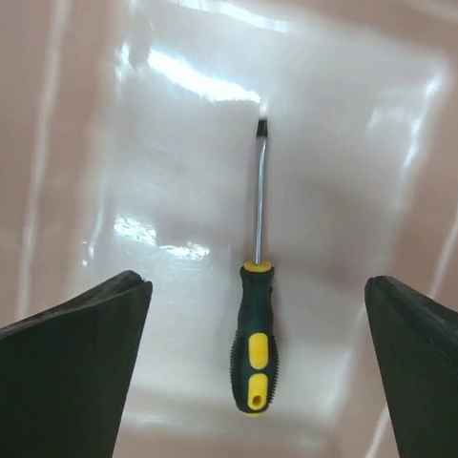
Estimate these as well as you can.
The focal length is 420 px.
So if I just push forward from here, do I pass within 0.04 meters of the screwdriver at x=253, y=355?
No.

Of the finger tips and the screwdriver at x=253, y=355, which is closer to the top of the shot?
The finger tips are closer to the top edge than the screwdriver at x=253, y=355.

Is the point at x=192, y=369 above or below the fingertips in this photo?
In the photo, the point at x=192, y=369 is below the fingertips.

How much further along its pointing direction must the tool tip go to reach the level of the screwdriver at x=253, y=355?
Still 5 millimeters.

